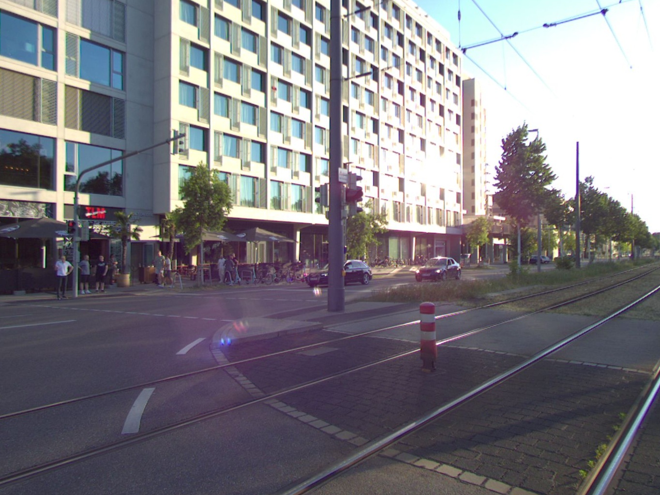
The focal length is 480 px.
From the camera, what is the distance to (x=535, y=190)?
935 inches

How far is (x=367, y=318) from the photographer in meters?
10.7

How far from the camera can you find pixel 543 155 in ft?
79.8

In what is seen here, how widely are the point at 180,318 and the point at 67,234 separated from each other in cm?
1539

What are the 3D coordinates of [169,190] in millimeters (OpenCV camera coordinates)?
(-10588, -3633, 31897)

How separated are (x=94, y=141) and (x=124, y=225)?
7747mm

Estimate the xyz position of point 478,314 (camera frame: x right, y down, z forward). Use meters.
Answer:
(3.57, 1.56, 11.61)

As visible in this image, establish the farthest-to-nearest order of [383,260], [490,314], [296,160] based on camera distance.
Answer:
[383,260] → [296,160] → [490,314]

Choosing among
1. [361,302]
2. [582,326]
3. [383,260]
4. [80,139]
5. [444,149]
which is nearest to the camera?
[582,326]

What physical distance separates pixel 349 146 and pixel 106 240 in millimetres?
25548

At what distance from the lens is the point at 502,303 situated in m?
14.1

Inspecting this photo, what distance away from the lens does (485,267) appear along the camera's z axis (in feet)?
200

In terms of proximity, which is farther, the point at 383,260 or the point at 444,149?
the point at 444,149

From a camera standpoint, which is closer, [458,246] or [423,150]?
[423,150]

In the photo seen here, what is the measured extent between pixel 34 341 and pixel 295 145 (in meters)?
34.8

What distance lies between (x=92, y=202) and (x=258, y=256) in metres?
14.7

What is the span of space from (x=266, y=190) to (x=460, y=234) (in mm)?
40529

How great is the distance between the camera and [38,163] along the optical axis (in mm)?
76062

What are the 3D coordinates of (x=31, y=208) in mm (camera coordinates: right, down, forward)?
(-16837, -2144, 27312)

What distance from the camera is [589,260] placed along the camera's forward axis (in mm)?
40652

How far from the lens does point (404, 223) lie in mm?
57184

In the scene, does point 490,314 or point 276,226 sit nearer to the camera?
point 490,314

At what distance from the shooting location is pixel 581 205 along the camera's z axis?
40049 millimetres
